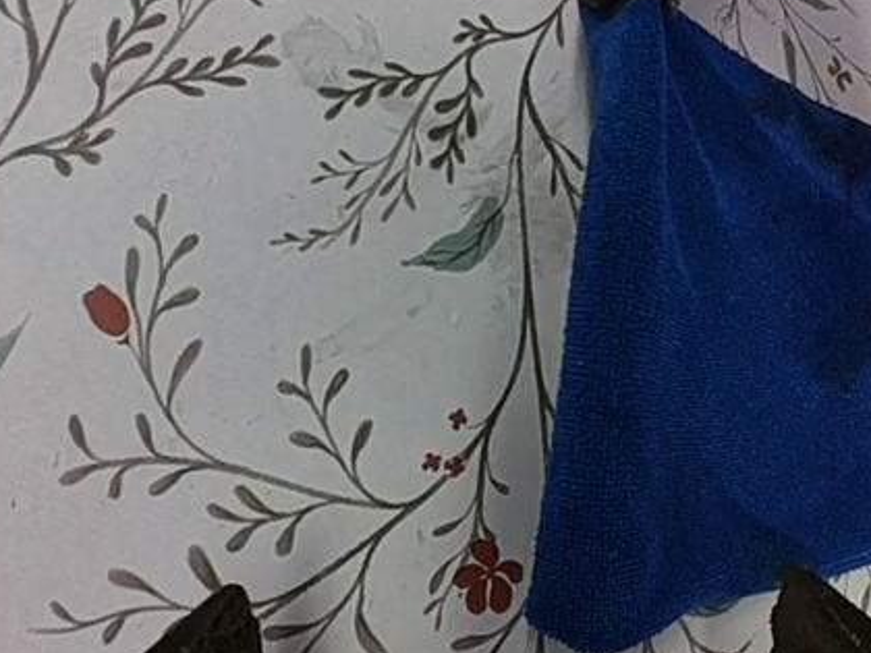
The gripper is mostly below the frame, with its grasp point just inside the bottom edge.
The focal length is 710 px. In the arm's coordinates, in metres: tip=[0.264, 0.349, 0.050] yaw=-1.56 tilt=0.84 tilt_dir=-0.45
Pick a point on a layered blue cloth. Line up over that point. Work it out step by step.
Layered blue cloth: at (830, 367)
Going straight down, the gripper lands at: (425, 581)
Error right in the picture ≈ 0.115 m
Error up in the picture ≈ 0.045 m
Picture right, in the arm's axes = (cos(yaw), sin(yaw)) = (cos(-1.56), sin(-1.56)) = (0.011, -1.000)
Picture up, in the arm's axes = (-sin(yaw), cos(yaw)) = (1.000, 0.011)
Move = error right · picture right + error up · picture up = 0.115 · (0.011, -1.000) + 0.045 · (1.000, 0.011) = (0.046, -0.115) m
Goal = tip + move = (0.264, 0.349) + (0.046, -0.115) = (0.310, 0.234) m
Distance to move = √(0.046² + (-0.115)²) = 0.124 m
Lined up to begin with (within 0.02 m)? 0.124 ≥ 0.02, so no
